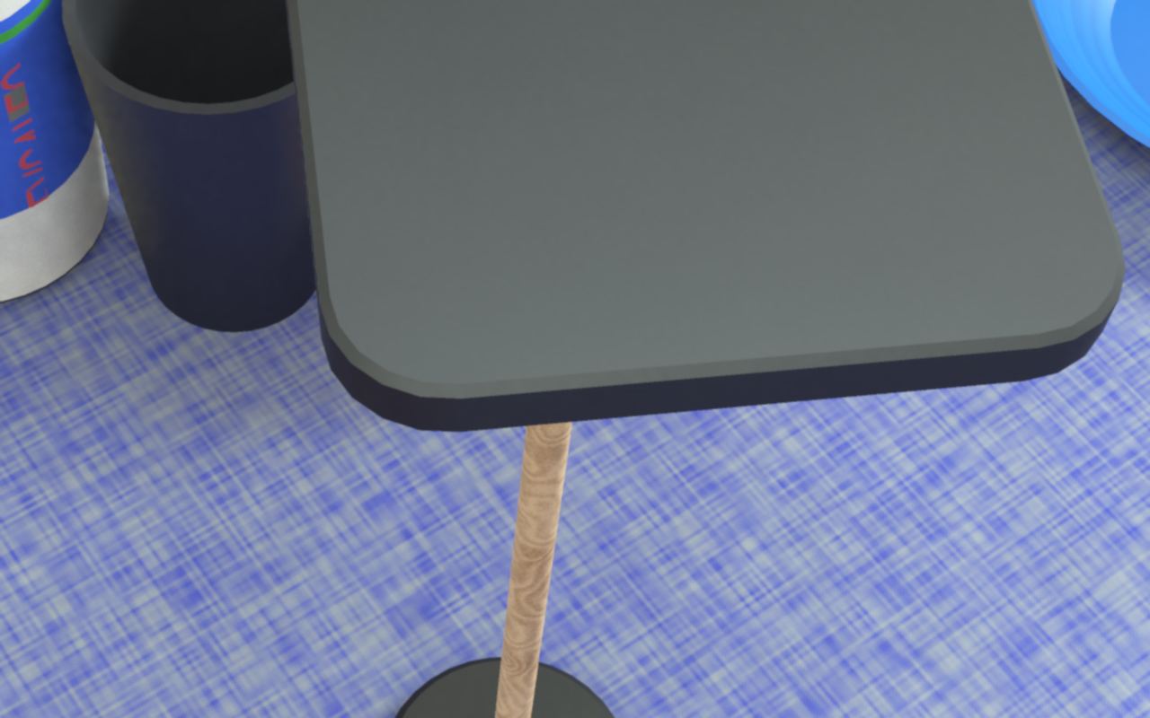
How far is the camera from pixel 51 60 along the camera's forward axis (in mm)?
486

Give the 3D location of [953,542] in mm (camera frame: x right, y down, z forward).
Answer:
(94, 46, 523)

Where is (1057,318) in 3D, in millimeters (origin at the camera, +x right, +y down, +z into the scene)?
(48, -4, 207)

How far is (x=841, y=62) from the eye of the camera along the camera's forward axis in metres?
0.224

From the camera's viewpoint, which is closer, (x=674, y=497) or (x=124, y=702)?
(x=124, y=702)

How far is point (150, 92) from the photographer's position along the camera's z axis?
522 mm

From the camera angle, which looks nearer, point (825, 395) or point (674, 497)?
point (825, 395)

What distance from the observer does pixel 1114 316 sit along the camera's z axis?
1.859ft

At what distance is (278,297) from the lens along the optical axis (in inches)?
20.99

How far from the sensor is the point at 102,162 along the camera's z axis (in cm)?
54.5

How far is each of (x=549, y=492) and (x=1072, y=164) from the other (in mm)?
162

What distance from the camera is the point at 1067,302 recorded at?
0.683 feet

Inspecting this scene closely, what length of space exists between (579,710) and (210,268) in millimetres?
140

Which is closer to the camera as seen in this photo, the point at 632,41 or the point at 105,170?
the point at 632,41

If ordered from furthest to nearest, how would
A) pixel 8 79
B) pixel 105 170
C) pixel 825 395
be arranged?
pixel 105 170, pixel 8 79, pixel 825 395

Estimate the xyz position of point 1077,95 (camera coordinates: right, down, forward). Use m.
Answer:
(0.146, -0.077, 0.611)

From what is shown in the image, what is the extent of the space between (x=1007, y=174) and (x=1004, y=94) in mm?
11

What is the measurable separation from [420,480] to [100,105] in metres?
0.121

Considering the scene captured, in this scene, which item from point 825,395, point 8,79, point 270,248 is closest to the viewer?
point 825,395

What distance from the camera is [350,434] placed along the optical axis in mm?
527

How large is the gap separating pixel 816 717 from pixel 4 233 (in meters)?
0.229

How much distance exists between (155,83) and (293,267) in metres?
0.057

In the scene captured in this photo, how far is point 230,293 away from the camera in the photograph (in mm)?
524
